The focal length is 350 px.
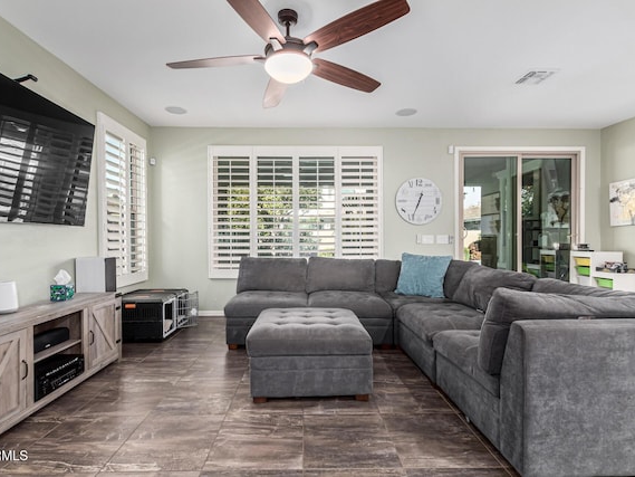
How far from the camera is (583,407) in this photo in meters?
1.66

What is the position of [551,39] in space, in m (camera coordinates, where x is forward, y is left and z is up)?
(2.85, -1.85, 1.58)

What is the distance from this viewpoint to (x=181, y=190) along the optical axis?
494cm

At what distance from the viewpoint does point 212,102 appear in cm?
402

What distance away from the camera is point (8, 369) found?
1.99 meters

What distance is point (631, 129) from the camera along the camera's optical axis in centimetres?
477

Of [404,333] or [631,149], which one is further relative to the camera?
[631,149]

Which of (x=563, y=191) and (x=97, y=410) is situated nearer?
(x=97, y=410)

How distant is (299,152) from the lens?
16.4ft

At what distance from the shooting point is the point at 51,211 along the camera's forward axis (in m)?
2.81

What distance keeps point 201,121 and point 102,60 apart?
167cm

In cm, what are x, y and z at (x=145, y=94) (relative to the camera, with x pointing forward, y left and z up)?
(379, 189, 158)

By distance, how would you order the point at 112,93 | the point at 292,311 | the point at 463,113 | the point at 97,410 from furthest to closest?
the point at 463,113, the point at 112,93, the point at 292,311, the point at 97,410

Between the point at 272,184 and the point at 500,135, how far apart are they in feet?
11.1

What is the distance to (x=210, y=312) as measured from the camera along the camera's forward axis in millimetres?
4996

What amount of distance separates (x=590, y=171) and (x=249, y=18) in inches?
213

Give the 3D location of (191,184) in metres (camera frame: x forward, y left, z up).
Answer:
(4.95, 1.81, 0.76)

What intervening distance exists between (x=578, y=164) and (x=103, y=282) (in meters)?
6.31

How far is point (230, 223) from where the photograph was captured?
4.94 meters

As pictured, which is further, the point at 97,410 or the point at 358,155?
the point at 358,155

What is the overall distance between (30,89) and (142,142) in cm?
202

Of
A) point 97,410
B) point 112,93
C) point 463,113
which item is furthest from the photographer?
point 463,113

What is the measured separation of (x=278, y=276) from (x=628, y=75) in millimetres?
4138
